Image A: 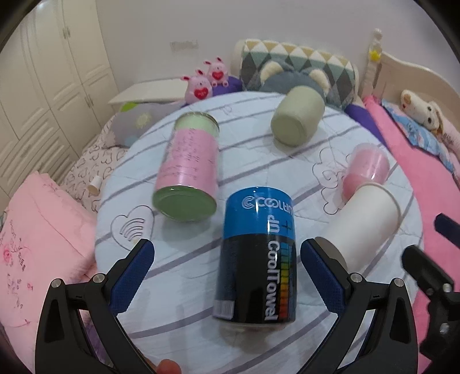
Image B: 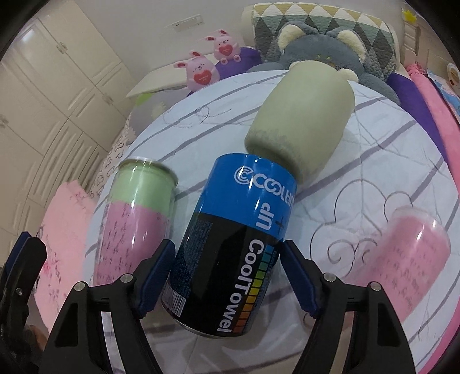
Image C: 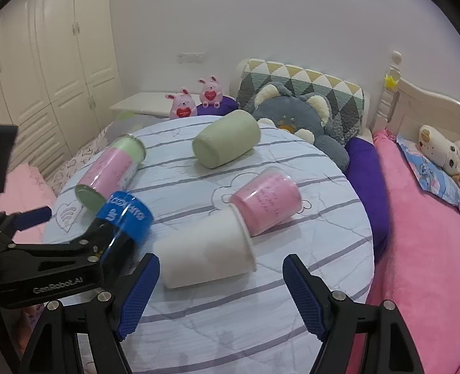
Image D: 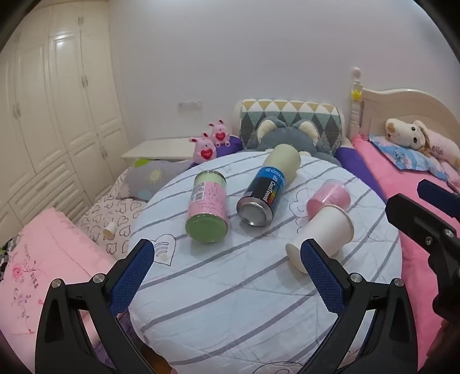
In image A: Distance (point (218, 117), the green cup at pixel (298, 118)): 15.9 centimeters
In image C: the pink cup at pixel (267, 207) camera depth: 21.1 centimeters
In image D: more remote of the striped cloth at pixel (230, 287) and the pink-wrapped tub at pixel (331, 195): the pink-wrapped tub
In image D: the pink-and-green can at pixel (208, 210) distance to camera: 25.7 centimeters
